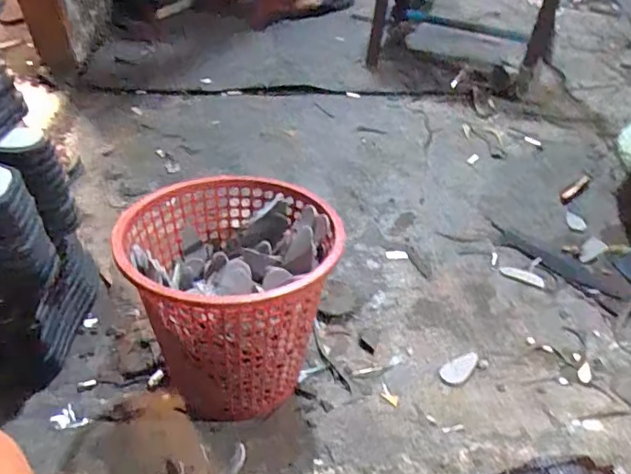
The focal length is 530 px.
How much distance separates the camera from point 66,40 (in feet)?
4.331

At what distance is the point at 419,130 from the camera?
1.178m

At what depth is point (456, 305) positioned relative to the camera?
2.785 ft

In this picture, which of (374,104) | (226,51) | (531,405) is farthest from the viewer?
(226,51)

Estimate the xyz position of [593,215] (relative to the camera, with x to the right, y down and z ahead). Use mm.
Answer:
(523, -41, 987)

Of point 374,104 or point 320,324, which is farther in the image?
point 374,104

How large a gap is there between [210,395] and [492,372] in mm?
400

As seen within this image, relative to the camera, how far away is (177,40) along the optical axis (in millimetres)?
1591

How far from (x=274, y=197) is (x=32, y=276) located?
31.2cm

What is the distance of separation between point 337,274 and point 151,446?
40.3 cm

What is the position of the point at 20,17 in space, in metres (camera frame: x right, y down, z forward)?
(-0.738, -0.547, 1.314)

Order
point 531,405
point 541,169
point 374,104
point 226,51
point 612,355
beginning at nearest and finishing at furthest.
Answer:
1. point 531,405
2. point 612,355
3. point 541,169
4. point 374,104
5. point 226,51

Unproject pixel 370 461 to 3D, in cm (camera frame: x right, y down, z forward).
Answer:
(6.4, 26.5, 62.0)

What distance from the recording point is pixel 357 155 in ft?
3.677

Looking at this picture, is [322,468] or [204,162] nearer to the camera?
[322,468]

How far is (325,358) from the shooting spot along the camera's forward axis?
30.60 inches

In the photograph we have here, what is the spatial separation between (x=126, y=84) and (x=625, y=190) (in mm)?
1192

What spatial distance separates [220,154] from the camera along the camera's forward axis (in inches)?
45.50

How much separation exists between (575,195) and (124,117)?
1005mm

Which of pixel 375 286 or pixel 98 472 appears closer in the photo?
pixel 98 472

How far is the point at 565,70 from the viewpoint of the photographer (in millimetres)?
1410

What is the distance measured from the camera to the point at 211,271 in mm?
601

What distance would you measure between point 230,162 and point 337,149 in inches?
9.23
